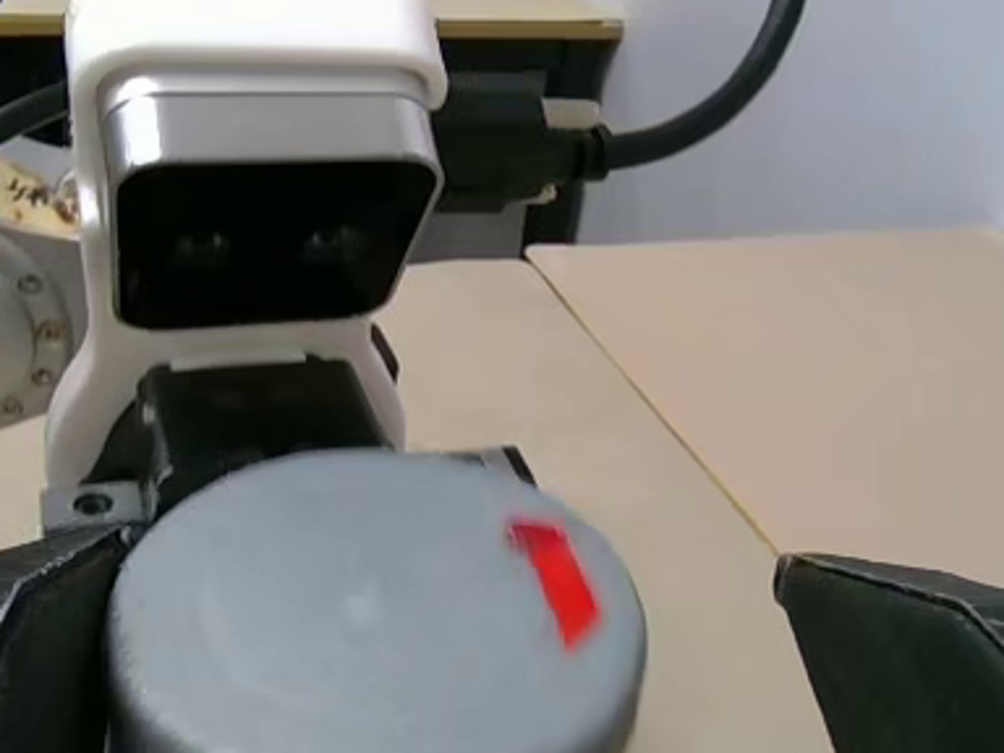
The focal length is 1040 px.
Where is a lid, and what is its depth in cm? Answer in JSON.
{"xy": [369, 641], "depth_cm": 8.5}
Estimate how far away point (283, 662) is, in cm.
8.3
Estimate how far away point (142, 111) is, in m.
0.120
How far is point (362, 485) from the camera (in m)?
0.103
